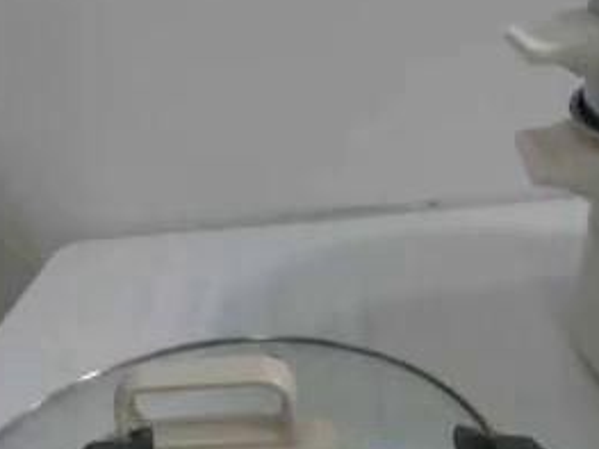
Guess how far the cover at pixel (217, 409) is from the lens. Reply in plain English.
Roughly 38.0 cm from the viewpoint.
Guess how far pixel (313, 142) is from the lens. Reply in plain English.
Roughly 70.1 cm from the viewpoint.
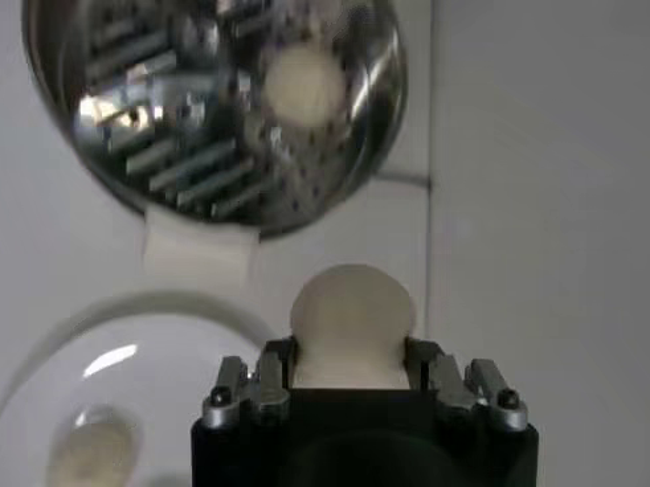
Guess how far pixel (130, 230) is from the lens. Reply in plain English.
Roughly 51.7 cm from the viewpoint.
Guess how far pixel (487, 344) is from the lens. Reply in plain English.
Roughly 65.2 cm from the viewpoint.
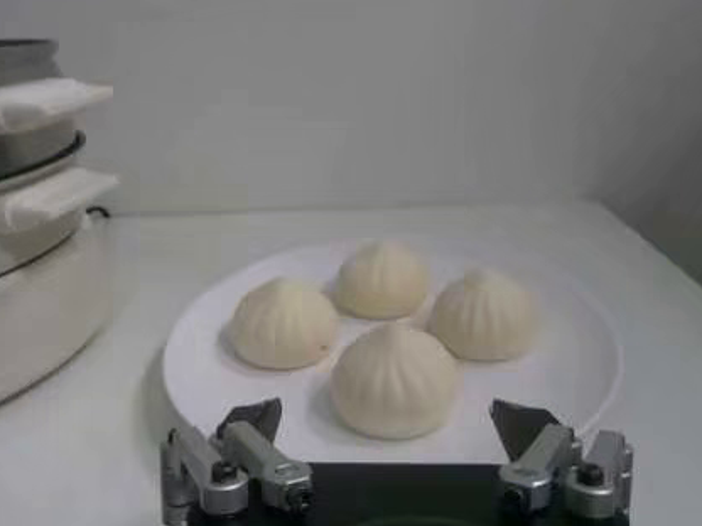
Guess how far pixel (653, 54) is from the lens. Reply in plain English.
Roughly 65.3 cm from the viewpoint.
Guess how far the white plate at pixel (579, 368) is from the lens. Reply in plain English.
Roughly 37.0 cm from the viewpoint.
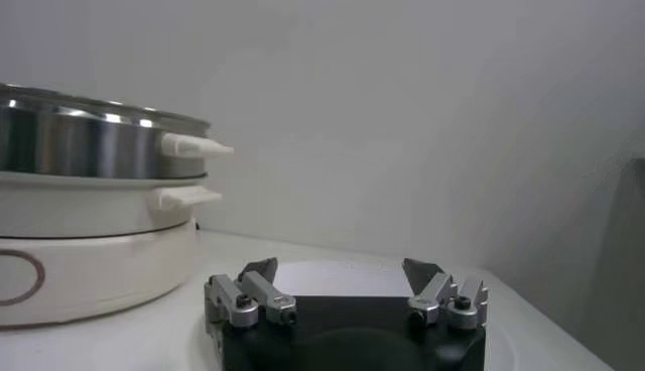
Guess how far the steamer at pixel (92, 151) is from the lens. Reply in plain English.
Roughly 30.8 cm from the viewpoint.
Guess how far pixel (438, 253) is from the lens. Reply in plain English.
Roughly 72.2 cm from the viewpoint.
